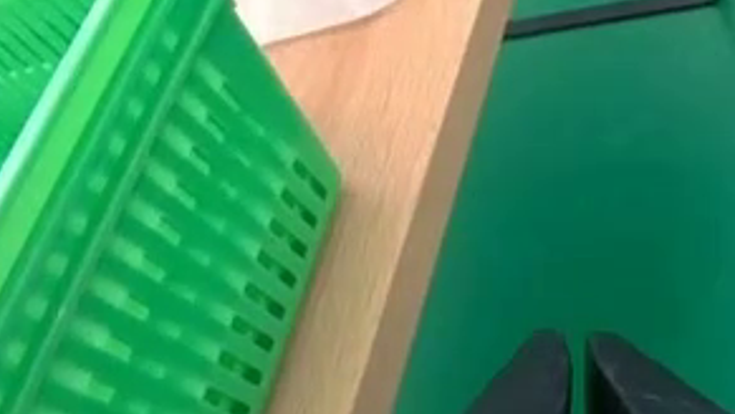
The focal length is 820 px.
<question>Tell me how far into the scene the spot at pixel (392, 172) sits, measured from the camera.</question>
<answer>~19.0 centimeters</answer>
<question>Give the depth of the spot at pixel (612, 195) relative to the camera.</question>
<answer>~33.9 centimeters</answer>
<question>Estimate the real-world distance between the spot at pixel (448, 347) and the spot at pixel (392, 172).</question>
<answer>~17.8 centimeters</answer>
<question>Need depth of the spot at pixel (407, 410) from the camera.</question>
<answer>~34.7 centimeters</answer>
